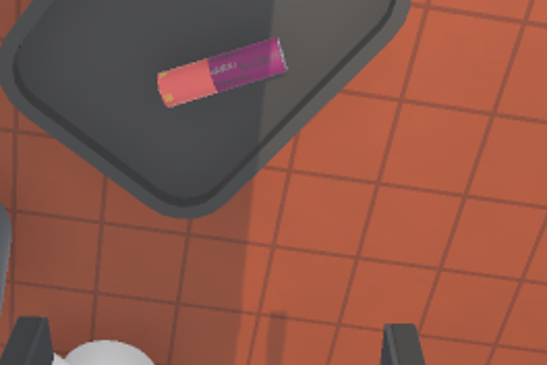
**How far is the battery near (x=222, y=71) from where the fingertips are? A rough figure will do.**
0.24m.

**how far forward along the tool axis is point (x=255, y=299) relative to the finger tips
A rough figure will do.**
0.26m.

